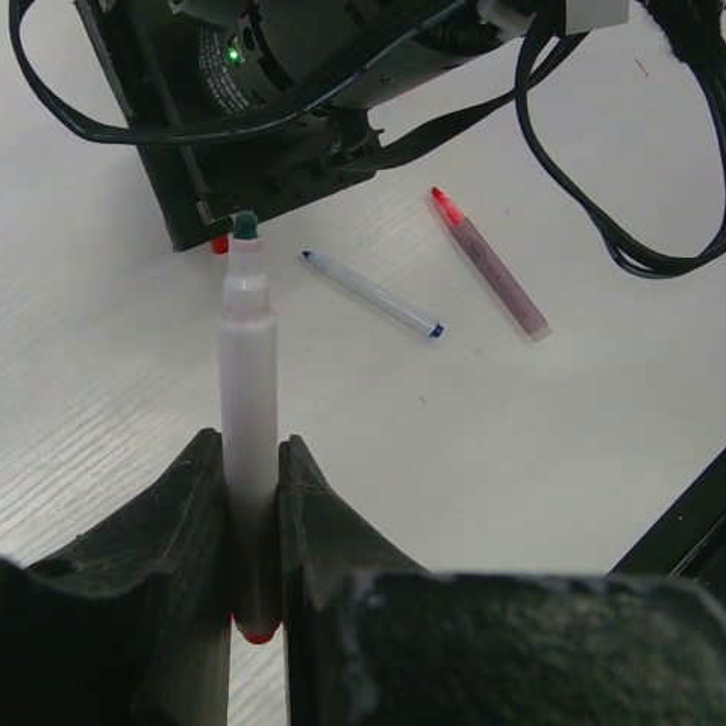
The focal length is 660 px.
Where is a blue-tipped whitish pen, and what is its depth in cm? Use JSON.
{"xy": [370, 294], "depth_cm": 35.5}
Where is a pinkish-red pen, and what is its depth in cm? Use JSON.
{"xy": [493, 265], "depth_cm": 37.1}
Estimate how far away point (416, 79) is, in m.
0.174
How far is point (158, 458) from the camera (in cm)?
31.9
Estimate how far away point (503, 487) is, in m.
0.350
